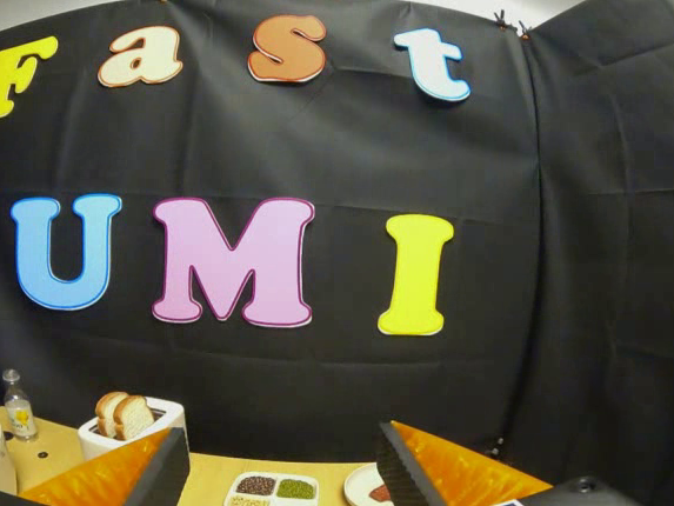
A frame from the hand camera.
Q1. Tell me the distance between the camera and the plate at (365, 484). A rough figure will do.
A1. 561mm

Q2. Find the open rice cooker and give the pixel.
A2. not in view

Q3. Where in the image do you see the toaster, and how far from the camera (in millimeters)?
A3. (169, 417), 547mm

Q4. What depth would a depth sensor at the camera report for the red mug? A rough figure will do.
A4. not in the image

